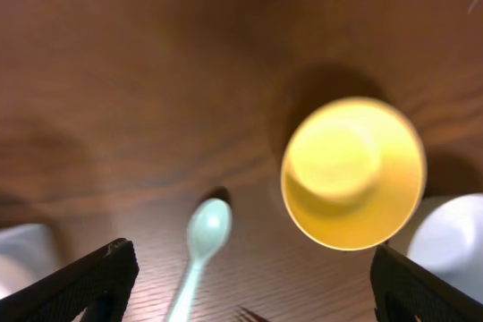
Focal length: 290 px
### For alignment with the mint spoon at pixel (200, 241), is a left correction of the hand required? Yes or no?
Yes

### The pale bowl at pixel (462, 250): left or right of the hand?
Right

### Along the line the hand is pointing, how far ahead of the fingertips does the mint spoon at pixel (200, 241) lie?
13.1cm

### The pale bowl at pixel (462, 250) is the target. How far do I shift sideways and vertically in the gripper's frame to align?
Right 21.9cm and down 13.7cm

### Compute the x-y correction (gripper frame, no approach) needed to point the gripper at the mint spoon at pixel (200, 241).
Left 4.4cm and down 10.1cm

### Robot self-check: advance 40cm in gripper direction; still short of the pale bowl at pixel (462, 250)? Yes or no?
No

